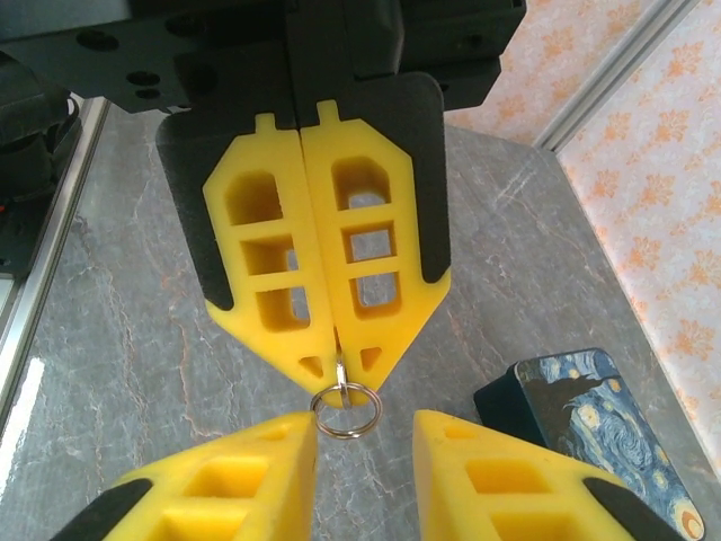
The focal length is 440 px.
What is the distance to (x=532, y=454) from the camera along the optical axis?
0.072 metres

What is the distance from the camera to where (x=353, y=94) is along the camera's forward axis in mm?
78

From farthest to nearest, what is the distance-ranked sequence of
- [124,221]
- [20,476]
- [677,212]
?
[677,212]
[124,221]
[20,476]

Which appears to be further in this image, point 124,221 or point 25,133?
point 124,221

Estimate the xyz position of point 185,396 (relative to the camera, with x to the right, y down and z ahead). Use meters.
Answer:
(-0.146, 0.105, 0.355)

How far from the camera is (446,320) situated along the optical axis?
1.626ft

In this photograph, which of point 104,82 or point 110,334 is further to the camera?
point 110,334

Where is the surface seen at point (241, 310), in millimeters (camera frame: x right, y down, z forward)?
(-25, 9, 91)

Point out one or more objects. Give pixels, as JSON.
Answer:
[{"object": "key ring", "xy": [346, 405]}]

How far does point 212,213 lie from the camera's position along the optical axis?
0.084m

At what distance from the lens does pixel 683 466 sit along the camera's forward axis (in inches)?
19.69

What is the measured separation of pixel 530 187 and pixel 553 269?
16.6cm

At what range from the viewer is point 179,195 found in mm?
83

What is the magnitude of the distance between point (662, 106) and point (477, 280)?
1.383 ft

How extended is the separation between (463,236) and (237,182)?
1.732 feet

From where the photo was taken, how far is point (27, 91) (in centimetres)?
31.1

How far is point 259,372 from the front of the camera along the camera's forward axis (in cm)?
38.7

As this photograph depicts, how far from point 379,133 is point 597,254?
695 millimetres
